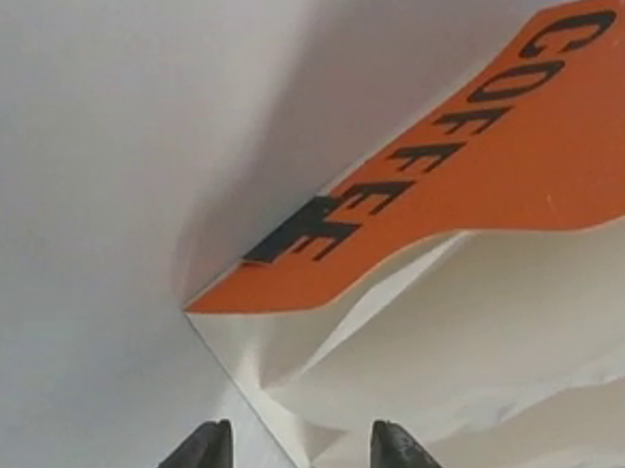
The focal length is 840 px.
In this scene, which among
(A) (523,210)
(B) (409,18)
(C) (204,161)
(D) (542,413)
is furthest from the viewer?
(B) (409,18)

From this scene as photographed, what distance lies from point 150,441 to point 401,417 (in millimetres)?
55

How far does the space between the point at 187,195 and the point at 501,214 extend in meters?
0.07

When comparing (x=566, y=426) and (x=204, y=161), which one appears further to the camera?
(x=204, y=161)

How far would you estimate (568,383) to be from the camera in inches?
5.92

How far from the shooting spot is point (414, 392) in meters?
0.16

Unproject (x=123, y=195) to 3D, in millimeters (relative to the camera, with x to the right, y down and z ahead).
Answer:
(-38, -8, 172)

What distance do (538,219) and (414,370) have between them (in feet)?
0.14

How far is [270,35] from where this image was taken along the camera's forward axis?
188mm

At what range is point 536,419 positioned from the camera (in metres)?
0.16

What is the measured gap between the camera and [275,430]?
0.19 metres

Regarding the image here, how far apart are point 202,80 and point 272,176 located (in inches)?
1.03

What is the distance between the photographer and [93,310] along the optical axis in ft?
0.56

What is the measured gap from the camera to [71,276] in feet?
0.55

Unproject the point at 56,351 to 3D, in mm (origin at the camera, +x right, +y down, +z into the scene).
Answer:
(-51, 24, 166)

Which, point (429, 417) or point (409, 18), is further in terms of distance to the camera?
point (409, 18)

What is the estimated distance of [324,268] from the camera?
0.16 m

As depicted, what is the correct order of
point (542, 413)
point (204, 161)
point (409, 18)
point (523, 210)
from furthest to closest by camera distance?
1. point (409, 18)
2. point (204, 161)
3. point (542, 413)
4. point (523, 210)

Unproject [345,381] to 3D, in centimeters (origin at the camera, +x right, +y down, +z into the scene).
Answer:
(0.7, 3.0, 17.0)

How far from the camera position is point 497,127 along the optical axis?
0.18 meters

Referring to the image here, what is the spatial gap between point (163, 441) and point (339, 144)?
3.11 inches

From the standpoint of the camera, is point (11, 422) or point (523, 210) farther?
point (11, 422)
